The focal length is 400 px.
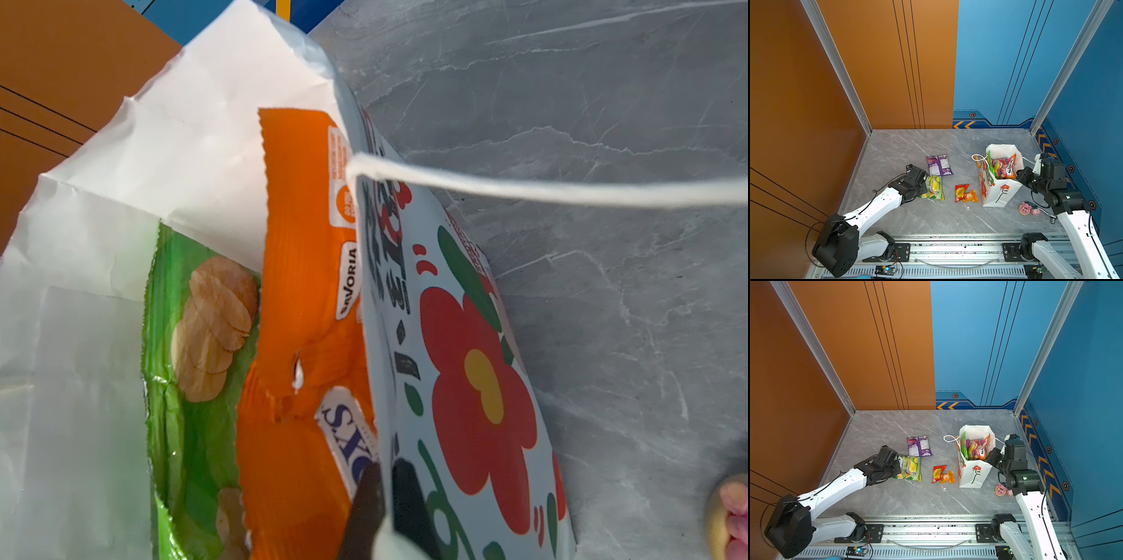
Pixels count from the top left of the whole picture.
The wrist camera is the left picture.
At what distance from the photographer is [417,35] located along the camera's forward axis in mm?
423

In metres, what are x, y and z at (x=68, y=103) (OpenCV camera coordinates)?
(-0.426, -0.234, 0.562)

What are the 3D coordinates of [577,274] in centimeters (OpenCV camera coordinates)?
(15.2, -0.5, 29.4)

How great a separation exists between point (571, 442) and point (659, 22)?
306 mm

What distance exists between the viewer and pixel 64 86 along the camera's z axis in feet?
1.773

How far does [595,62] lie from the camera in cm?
31.4

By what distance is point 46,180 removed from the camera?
0.180 meters

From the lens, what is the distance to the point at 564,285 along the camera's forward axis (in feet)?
0.973

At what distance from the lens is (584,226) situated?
0.973ft

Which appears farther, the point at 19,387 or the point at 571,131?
the point at 571,131

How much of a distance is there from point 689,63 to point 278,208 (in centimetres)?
33.3

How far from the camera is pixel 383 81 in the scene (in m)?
0.437

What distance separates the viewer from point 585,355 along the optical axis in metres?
0.282

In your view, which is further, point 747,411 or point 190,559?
point 747,411

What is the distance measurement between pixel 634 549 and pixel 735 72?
0.304 metres

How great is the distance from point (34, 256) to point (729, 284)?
38.0 centimetres

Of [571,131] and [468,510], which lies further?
[571,131]
